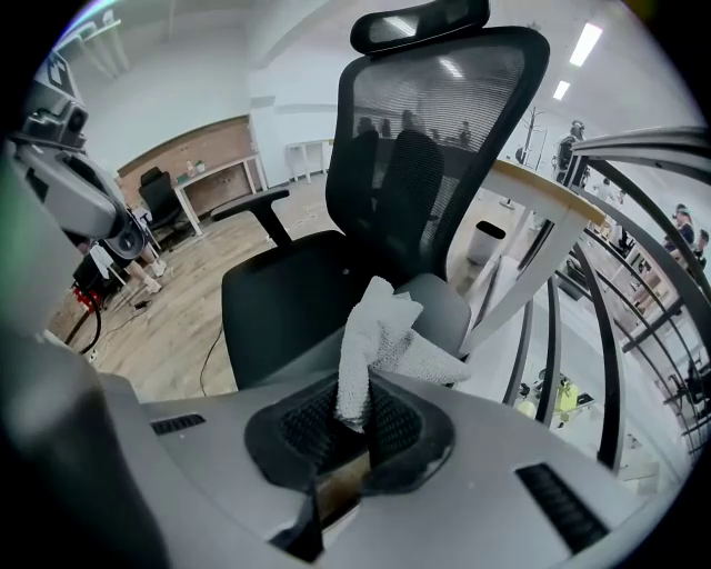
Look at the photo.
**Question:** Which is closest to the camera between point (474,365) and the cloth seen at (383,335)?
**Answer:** cloth seen at (383,335)

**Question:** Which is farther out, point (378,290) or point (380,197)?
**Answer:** point (380,197)

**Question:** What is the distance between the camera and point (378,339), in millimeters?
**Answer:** 112

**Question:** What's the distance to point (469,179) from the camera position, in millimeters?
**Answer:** 205

